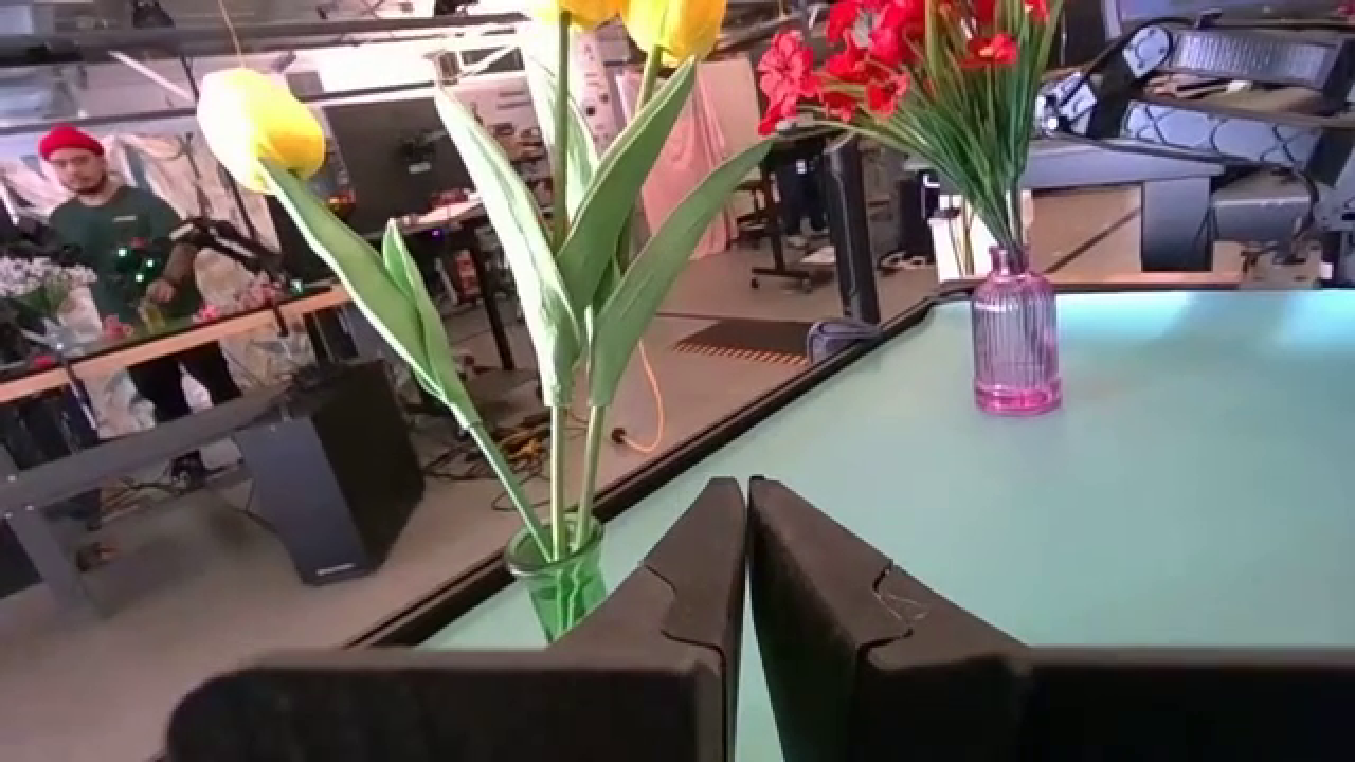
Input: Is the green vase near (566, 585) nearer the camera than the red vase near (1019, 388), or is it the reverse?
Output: green vase
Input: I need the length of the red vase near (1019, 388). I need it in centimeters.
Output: 12.4
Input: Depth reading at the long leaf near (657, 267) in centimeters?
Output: 22.4
